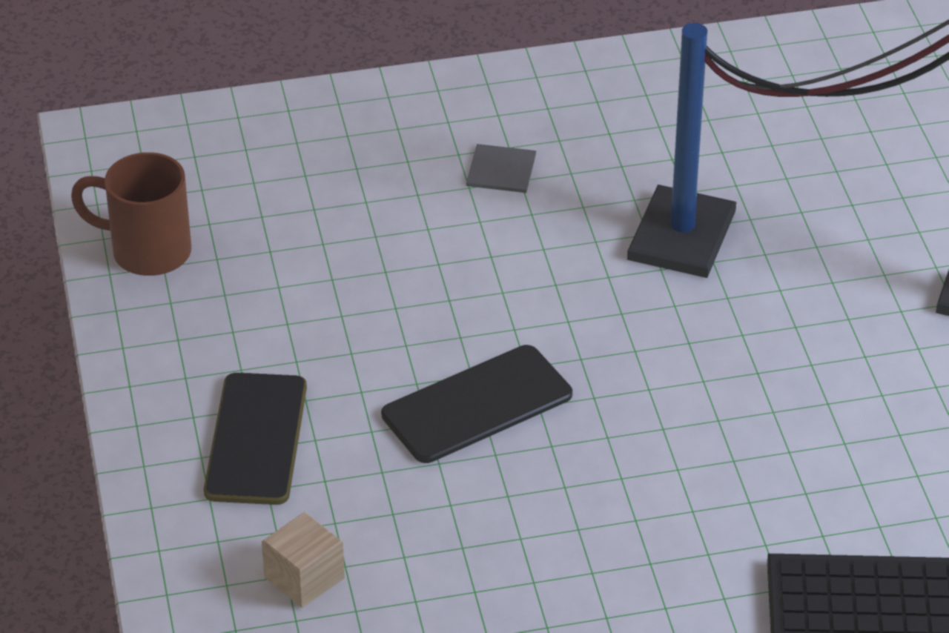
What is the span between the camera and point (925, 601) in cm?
229.4

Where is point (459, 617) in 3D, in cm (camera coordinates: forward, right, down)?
(230.1, -1.2, 23.6)

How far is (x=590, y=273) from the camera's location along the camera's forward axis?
2.589m

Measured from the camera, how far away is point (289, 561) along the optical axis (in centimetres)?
228.4

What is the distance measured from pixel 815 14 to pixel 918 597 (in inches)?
30.01

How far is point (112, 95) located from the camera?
3.730 meters

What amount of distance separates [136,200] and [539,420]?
43.2 cm

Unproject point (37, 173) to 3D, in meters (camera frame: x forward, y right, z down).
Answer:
(3.621, -0.540, -0.177)

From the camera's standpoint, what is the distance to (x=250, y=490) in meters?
2.389

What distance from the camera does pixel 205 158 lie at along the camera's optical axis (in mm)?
2703

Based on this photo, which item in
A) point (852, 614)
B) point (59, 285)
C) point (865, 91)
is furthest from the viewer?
point (59, 285)

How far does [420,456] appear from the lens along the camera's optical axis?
7.931 ft

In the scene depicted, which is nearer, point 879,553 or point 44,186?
point 879,553

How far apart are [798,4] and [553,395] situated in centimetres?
152.0

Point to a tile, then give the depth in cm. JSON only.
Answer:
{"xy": [501, 168], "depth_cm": 268.6}

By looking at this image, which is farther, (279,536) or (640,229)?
(640,229)

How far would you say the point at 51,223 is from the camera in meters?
3.553

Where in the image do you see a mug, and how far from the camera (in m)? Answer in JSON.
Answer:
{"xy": [142, 212], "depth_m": 2.537}

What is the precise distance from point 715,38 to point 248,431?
2.239 ft
